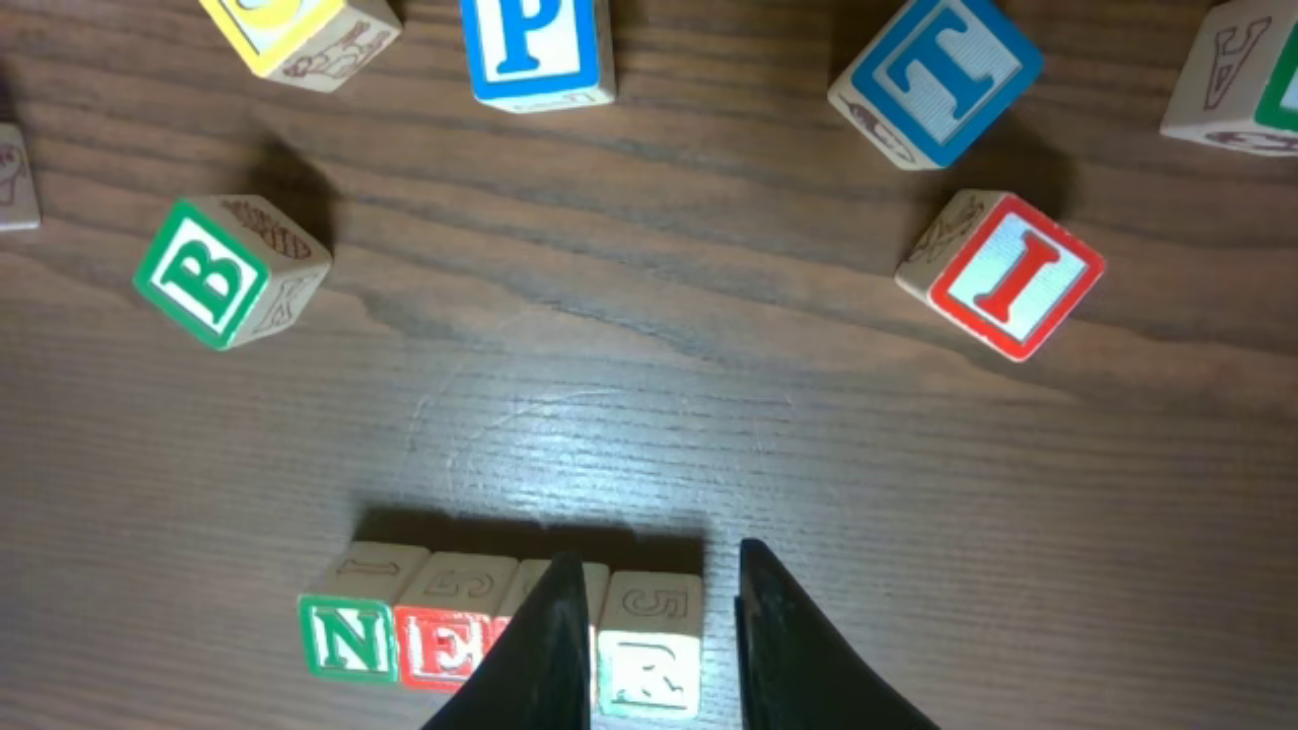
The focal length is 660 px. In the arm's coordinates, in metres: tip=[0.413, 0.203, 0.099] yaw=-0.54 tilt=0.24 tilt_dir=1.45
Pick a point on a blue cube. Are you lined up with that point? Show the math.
Blue cube: pixel (538, 41)
Spot straight below the gripper: (678, 404)
Gap right in the image ≈ -0.031 m
Gap up in the image ≈ 0.093 m
Image right, in the arm's axes = (cos(yaw), sin(yaw)) = (cos(-0.54), sin(-0.54)) = (0.858, -0.514)
Image up, in the arm's axes = (-sin(yaw), cos(yaw)) = (0.514, 0.858)
Move = gap right * image right + gap up * image up = -0.031 * (0.858, -0.514) + 0.093 * (0.514, 0.858) = (0.021, 0.096) m
New position = tip + move = (0.413, 0.203) + (0.021, 0.096) = (0.434, 0.299) m
Length of the move = sqrt(0.021^2 + 0.096^2) = 0.098 m
Lined up (within 0.02 m)? 0.098 >= 0.02, so no
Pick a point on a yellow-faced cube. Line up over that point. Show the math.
Yellow-faced cube: pixel (305, 41)
Spot straight below the gripper: (678, 404)
Gap right in the image ≈ -0.087 m
Gap up in the image ≈ 0.095 m
Image right, in the arm's axes = (cos(yaw), sin(yaw)) = (cos(-0.54), sin(-0.54)) = (0.858, -0.514)
Image up, in the arm's axes = (-sin(yaw), cos(yaw)) = (0.514, 0.858)
Move = gap right * image right + gap up * image up = -0.087 * (0.858, -0.514) + 0.095 * (0.514, 0.858) = (-0.026, 0.126) m
New position = tip + move = (0.413, 0.203) + (-0.026, 0.126) = (0.387, 0.329) m
Length of the move = sqrt((-0.026)^2 + 0.126^2) = 0.129 m
Lined up before moving (within 0.02 m)? 0.129 >= 0.02, so no
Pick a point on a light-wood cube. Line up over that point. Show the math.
Light-wood cube: pixel (1232, 110)
Spot straight below the gripper: (678, 404)
Gap right in the image ≈ 0.120 m
Gap up in the image ≈ 0.079 m
Image right, in the arm's axes = (cos(yaw), sin(yaw)) = (cos(-0.54), sin(-0.54)) = (0.858, -0.514)
Image up, in the arm's axes = (-sin(yaw), cos(yaw)) = (0.514, 0.858)
Move = gap right * image right + gap up * image up = 0.120 * (0.858, -0.514) + 0.079 * (0.514, 0.858) = (0.144, 0.006) m
New position = tip + move = (0.413, 0.203) + (0.144, 0.006) = (0.557, 0.209) m
Length of the move = sqrt(0.144^2 + 0.006^2) = 0.144 m
Lined up before moving (within 0.02 m)? 0.144 >= 0.02, so no
